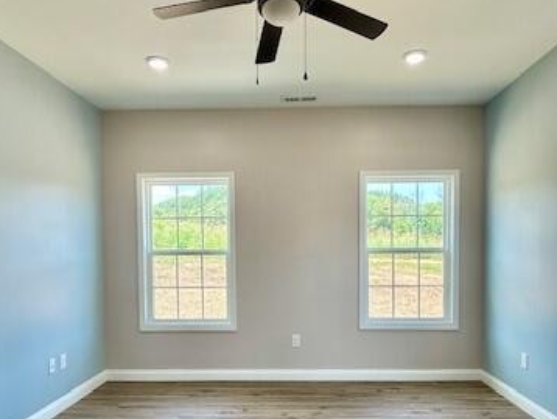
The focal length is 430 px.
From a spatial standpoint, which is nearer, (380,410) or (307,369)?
(380,410)

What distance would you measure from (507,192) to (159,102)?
3.24 metres

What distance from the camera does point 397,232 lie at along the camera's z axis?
423 cm

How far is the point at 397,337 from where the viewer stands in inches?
160

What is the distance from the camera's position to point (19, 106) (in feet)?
10.6

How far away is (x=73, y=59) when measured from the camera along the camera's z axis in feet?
11.0

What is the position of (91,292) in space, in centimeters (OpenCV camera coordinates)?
(-174, 79, 402)

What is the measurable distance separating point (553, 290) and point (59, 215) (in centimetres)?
385

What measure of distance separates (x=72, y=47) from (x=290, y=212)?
7.17 ft

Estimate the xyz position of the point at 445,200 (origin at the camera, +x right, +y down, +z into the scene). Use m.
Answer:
(1.66, -0.07, 4.25)

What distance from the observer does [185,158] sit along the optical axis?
4.38 m

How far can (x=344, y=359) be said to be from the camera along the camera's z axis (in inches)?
160

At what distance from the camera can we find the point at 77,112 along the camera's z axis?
402cm

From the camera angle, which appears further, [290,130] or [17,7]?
[290,130]

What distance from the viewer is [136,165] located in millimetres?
4404

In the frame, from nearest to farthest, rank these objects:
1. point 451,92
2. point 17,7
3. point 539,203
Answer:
point 17,7 → point 539,203 → point 451,92

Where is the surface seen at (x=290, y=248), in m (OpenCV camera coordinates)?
(0.12, 0.41, 4.22)

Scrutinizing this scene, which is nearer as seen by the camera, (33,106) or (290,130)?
(33,106)

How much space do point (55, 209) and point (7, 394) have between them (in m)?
1.44

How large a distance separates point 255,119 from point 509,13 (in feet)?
7.64

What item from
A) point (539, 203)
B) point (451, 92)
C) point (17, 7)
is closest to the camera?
point (17, 7)

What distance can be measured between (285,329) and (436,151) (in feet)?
7.44

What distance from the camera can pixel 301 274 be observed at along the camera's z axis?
4186 mm
